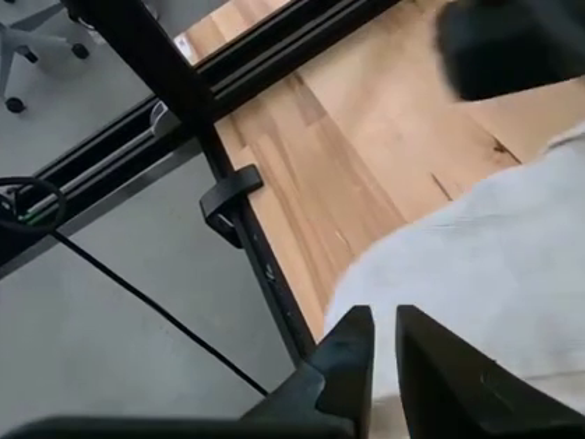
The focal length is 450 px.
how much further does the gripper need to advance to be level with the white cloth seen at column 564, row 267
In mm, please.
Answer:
~143 millimeters.
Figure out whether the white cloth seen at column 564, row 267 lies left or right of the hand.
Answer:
Right.
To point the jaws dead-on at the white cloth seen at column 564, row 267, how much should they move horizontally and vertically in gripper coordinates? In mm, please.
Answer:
Right: 117 millimeters; down: 45 millimeters.
